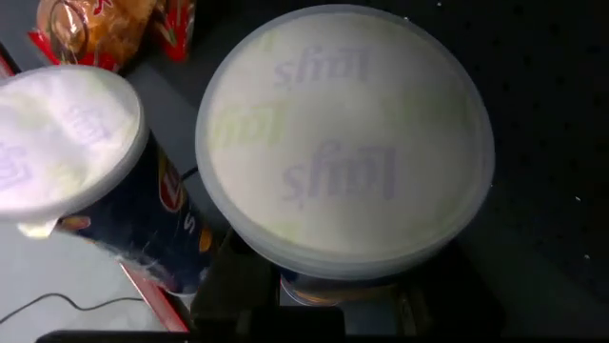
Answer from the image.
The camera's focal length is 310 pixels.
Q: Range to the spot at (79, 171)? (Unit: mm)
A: The spot at (79, 171) has a depth from the camera of 102 mm.
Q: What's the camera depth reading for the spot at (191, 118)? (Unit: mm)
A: Along the camera's viewing axis, the spot at (191, 118) is 381 mm out.
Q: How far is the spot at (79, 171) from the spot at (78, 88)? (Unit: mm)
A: The segment joining the spot at (79, 171) and the spot at (78, 88) has a length of 37 mm.
